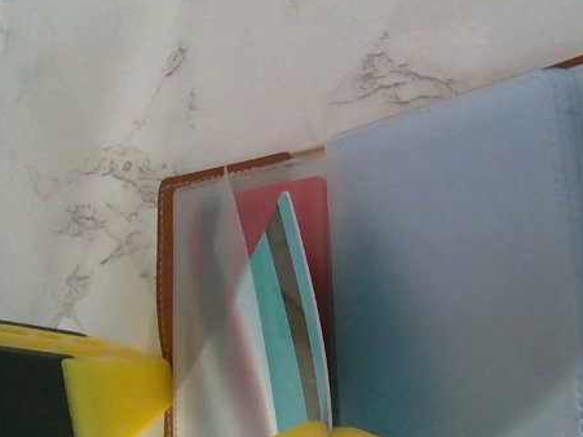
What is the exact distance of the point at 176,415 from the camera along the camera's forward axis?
0.168 m

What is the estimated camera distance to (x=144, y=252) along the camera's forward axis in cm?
19.3

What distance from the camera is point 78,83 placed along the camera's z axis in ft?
0.766

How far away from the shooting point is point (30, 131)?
0.854ft

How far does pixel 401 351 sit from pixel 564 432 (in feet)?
0.117

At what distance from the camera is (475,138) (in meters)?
0.106

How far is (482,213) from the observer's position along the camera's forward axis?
0.101 m

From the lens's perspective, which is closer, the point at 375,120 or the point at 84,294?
the point at 375,120

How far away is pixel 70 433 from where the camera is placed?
0.136 meters

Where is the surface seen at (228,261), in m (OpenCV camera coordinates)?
(-0.019, 0.013, 0.156)

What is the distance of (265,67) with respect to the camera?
16.1 cm

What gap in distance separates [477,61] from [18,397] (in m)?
0.141

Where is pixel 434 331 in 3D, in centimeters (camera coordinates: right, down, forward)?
(3.0, 2.4, 10.4)

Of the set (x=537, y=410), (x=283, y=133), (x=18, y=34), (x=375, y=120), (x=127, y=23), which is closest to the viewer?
(x=537, y=410)

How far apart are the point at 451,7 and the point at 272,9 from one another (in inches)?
2.36

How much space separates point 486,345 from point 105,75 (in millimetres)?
188

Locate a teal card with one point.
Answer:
(292, 331)

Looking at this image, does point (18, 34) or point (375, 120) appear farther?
point (18, 34)
